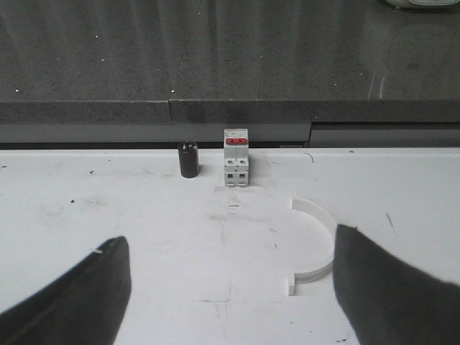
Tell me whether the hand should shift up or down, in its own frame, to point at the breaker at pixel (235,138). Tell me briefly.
Move down.
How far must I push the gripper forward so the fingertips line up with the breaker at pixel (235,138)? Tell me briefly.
Approximately 388mm.
